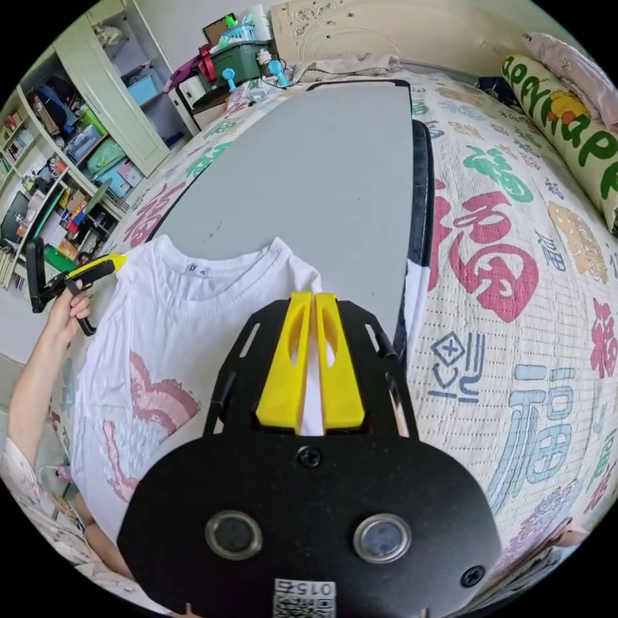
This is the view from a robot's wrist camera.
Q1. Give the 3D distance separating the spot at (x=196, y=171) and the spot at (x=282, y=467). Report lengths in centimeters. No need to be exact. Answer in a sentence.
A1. As the crow flies, the spot at (x=196, y=171) to the spot at (x=282, y=467) is 83 cm.

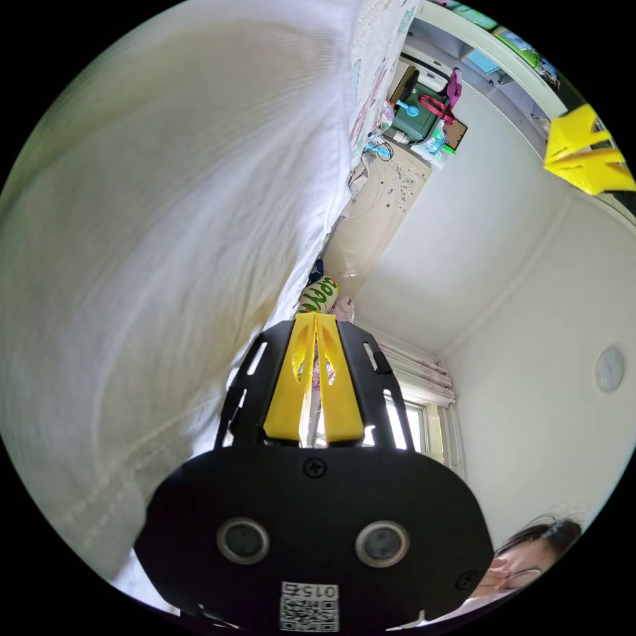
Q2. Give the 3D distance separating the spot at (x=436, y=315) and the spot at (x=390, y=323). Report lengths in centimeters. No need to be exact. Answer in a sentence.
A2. As the crow flies, the spot at (x=436, y=315) to the spot at (x=390, y=323) is 67 cm.

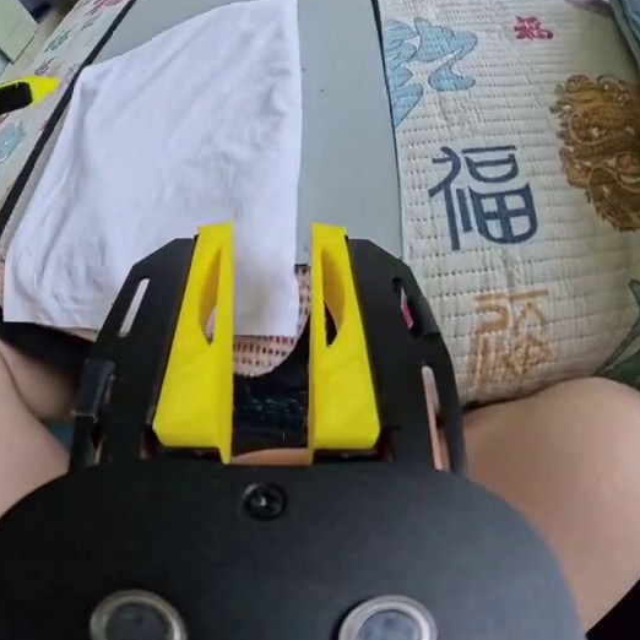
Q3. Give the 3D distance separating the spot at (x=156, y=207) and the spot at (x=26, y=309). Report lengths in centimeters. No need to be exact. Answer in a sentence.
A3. As the crow flies, the spot at (x=156, y=207) to the spot at (x=26, y=309) is 18 cm.

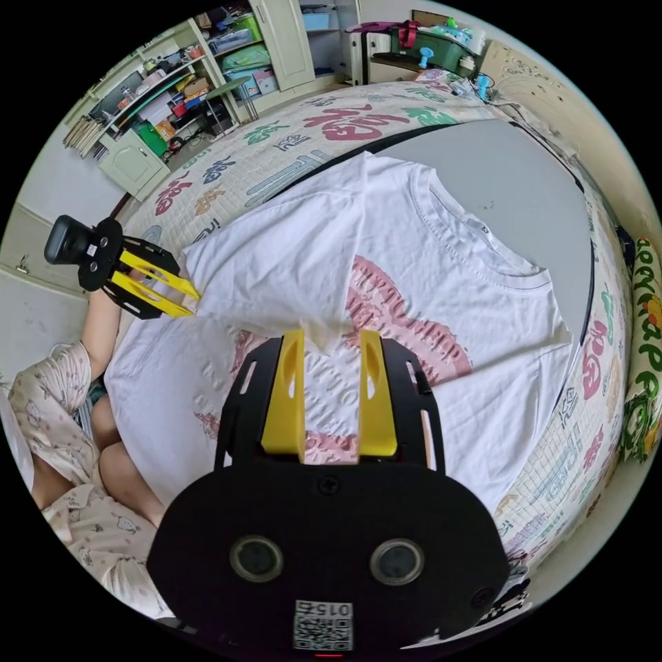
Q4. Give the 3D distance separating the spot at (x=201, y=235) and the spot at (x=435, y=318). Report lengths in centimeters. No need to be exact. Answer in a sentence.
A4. As the crow flies, the spot at (x=201, y=235) to the spot at (x=435, y=318) is 38 cm.

